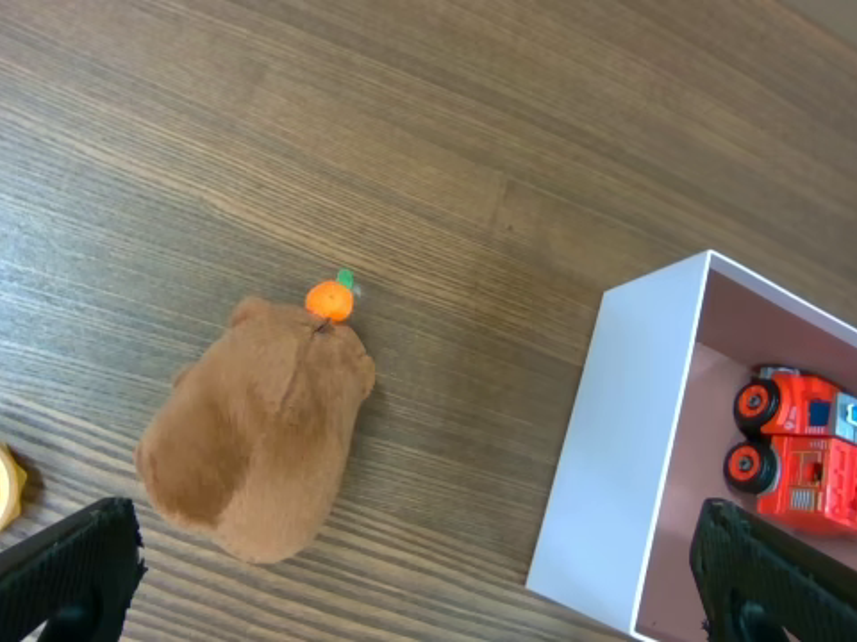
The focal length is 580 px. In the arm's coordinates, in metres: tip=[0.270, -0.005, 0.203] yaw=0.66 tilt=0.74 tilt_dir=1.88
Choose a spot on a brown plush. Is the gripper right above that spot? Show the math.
Brown plush: at (245, 444)
Going straight down, the gripper lands at: (306, 486)
Gap right in the image ≈ -0.024 m
Gap up in the image ≈ 0.016 m
Image right, in the arm's axes = (cos(yaw), sin(yaw)) = (cos(0.66), sin(0.66)) = (0.790, 0.613)
Image up, in the arm's axes = (-sin(yaw), cos(yaw)) = (-0.613, 0.790)
Move = gap right × image right + gap up × image up = -0.024 × (0.790, 0.613) + 0.016 × (-0.613, 0.790) = (-0.029, -0.002) m
New position = tip + move = (0.270, -0.005) + (-0.029, -0.002) = (0.241, -0.007) m
Distance to move = √((-0.029)² + (-0.002)²) = 0.029 m
Lined up (within 0.02 m)? 0.029 ≥ 0.02, so no
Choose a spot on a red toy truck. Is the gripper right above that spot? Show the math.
Red toy truck: at (807, 462)
Going straight down, the gripper lands at: (306, 486)
Gap right in the image ≈ 0.292 m
Gap up in the image ≈ 0.011 m
Image right, in the arm's axes = (cos(yaw), sin(yaw)) = (cos(0.66), sin(0.66)) = (0.790, 0.613)
Image up, in the arm's axes = (-sin(yaw), cos(yaw)) = (-0.613, 0.790)
Move = gap right × image right + gap up × image up = 0.292 × (0.790, 0.613) + 0.011 × (-0.613, 0.790) = (0.224, 0.188) m
New position = tip + move = (0.270, -0.005) + (0.224, 0.188) = (0.494, 0.183) m
Distance to move = √(0.224² + 0.188²) = 0.292 m
Lined up (within 0.02 m)? 0.292 ≥ 0.02, so no
